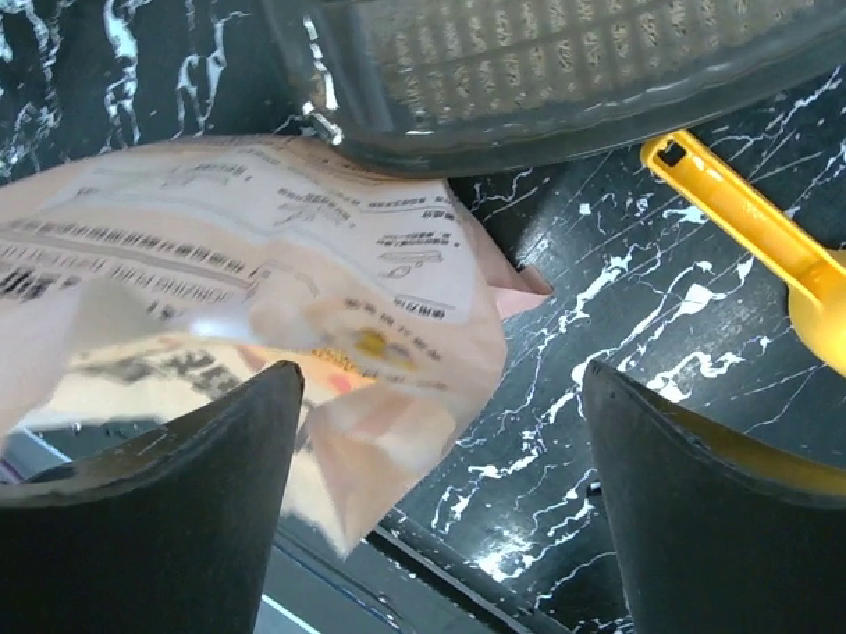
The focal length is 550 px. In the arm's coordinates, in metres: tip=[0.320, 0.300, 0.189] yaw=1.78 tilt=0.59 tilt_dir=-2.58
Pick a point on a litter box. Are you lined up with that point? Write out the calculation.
Litter box: at (505, 67)
Going straight down, the gripper lands at: (473, 325)
Offset right in the picture ≈ 0.003 m
Offset up in the picture ≈ 0.087 m
Picture right, in the arm's axes = (cos(yaw), sin(yaw)) = (cos(1.78), sin(1.78)) = (-0.208, 0.978)
Picture up, in the arm's axes = (-sin(yaw), cos(yaw)) = (-0.978, -0.208)
Move = offset right × picture right + offset up × picture up = 0.003 × (-0.208, 0.978) + 0.087 × (-0.978, -0.208) = (-0.086, -0.015) m
New position = tip + move = (0.320, 0.300) + (-0.086, -0.015) = (0.234, 0.285) m
Length of the move = √((-0.086)² + (-0.015)²) = 0.087 m
Lined up (within 0.02 m)? 0.087 ≥ 0.02, so no
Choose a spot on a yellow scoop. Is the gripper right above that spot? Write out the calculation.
Yellow scoop: at (839, 289)
Going straight down, the gripper lands at: (473, 325)
Offset right in the picture ≈ 0.159 m
Offset up in the picture ≈ -0.010 m (measured parallel to the ground, though from here the point appears above the landing spot)
Picture right, in the arm's axes = (cos(yaw), sin(yaw)) = (cos(1.78), sin(1.78)) = (-0.208, 0.978)
Picture up, in the arm's axes = (-sin(yaw), cos(yaw)) = (-0.978, -0.208)
Move = offset right × picture right + offset up × picture up = 0.159 × (-0.208, 0.978) + (-0.010) × (-0.978, -0.208) = (-0.023, 0.158) m
New position = tip + move = (0.320, 0.300) + (-0.023, 0.158) = (0.297, 0.458) m
Length of the move = √((-0.023)² + 0.158²) = 0.160 m
Lined up (within 0.02 m)? 0.160 ≥ 0.02, so no
